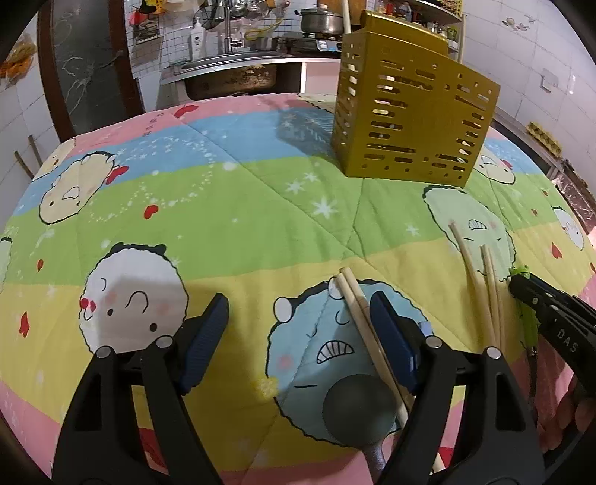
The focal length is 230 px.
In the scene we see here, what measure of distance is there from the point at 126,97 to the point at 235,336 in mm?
1550

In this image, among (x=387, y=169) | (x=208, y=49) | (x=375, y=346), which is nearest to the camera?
(x=375, y=346)

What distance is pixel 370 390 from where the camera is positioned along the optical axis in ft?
0.304

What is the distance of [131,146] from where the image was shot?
0.757 ft

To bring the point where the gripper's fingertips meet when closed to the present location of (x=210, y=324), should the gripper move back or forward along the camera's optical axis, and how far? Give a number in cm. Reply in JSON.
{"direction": "back", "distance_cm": 4.6}

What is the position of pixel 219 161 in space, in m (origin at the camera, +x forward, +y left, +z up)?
(0.203, 0.075, 0.073)

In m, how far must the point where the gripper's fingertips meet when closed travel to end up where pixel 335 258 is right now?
0.035

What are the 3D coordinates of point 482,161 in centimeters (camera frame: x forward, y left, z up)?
(24.9, -27.6, 11.3)

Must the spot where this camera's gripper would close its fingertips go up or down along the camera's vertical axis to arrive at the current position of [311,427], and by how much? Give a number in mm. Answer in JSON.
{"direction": "down", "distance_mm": 56}

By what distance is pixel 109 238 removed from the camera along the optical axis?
14.2cm

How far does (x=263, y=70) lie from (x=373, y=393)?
3.671 feet

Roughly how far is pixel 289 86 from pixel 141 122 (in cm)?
89.2

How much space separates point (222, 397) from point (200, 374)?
0.117 feet

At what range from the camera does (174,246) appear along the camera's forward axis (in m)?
0.143

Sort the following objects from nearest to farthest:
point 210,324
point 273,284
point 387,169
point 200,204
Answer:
point 210,324 < point 273,284 < point 200,204 < point 387,169

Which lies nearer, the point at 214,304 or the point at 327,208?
the point at 214,304

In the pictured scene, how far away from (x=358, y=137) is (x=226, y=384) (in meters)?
0.194

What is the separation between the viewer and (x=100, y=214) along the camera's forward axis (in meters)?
0.157

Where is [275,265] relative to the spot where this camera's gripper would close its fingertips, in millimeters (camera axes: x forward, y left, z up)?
(9, 13, 18)

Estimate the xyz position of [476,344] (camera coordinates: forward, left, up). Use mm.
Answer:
(103, -116, -70)

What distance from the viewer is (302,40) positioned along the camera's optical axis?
88.6cm

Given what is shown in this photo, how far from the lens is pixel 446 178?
20.3 cm

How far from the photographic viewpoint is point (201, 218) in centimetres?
15.9

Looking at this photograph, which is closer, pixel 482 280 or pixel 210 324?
pixel 210 324

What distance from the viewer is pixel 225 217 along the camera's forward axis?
0.161 m

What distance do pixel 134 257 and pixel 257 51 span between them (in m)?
1.330

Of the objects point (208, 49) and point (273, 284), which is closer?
point (273, 284)
